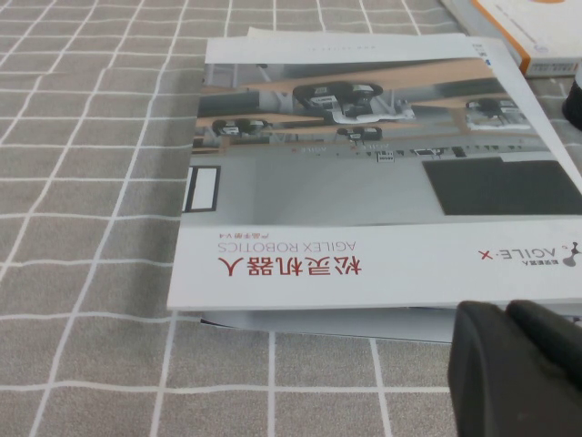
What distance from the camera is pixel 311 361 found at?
250 millimetres

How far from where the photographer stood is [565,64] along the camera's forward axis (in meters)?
0.443

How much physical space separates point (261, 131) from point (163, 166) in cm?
7.1

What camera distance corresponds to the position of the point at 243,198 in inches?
11.74

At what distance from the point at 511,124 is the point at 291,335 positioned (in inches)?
7.81

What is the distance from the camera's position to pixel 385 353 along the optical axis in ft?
0.828

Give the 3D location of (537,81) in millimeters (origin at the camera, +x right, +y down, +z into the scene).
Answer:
(195, -114, 445)

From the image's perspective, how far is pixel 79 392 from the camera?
244mm

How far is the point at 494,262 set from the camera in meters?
0.256

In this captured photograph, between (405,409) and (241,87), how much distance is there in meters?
0.253

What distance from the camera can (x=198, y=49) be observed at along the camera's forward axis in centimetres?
50.1

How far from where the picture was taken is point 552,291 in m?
0.243

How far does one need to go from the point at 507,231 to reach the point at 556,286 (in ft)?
0.120

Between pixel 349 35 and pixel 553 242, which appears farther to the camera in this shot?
pixel 349 35

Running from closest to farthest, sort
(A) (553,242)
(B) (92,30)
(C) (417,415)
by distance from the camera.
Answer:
(C) (417,415)
(A) (553,242)
(B) (92,30)

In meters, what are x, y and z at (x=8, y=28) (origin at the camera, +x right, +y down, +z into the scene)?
(-0.279, -0.192, 0.546)

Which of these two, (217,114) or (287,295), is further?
(217,114)

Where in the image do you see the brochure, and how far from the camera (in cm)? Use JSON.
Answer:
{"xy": [364, 182], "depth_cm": 30.5}
